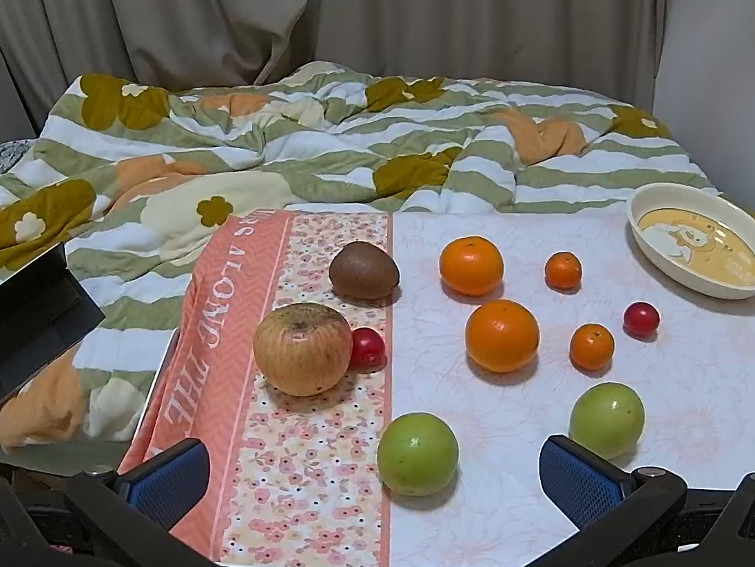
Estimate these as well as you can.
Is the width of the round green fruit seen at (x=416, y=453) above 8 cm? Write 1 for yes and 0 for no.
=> 0
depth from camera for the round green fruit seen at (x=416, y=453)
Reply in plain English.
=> From the viewpoint of this photo, the round green fruit seen at (x=416, y=453) is 30.0 cm away.
